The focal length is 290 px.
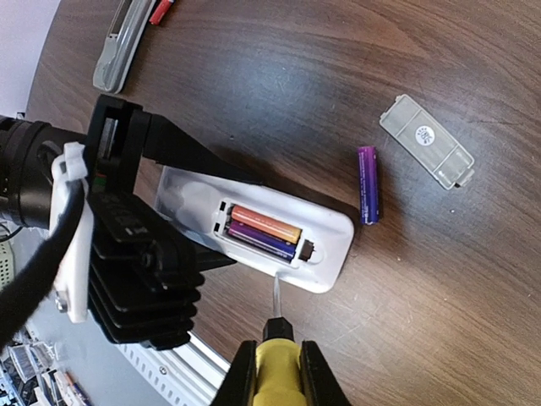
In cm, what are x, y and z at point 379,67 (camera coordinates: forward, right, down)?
(15.0, 6.2, -8.0)

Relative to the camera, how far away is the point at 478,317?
135 mm

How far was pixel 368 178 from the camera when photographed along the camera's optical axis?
0.152 metres

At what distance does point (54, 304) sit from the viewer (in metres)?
0.387

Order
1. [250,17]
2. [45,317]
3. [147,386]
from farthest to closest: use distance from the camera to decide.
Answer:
[45,317] > [147,386] > [250,17]

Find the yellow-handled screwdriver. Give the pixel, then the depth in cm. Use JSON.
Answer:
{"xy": [276, 372], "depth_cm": 7.0}

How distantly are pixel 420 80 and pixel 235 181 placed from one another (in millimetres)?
123

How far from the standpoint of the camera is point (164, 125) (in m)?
0.122

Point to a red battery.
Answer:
[161, 11]

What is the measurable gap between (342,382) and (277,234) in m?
0.122

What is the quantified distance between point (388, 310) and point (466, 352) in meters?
0.064

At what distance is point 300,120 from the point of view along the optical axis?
0.574 ft

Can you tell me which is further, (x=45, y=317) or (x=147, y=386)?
(x=45, y=317)

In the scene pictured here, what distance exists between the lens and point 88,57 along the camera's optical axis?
28.6cm

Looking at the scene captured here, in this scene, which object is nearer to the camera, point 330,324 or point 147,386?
point 330,324

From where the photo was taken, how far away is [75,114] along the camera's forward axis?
302mm

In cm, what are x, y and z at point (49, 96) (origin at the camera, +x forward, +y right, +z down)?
(34.8, -37.0, -17.3)

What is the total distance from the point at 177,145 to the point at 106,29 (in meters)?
0.282

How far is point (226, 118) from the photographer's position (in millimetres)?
198
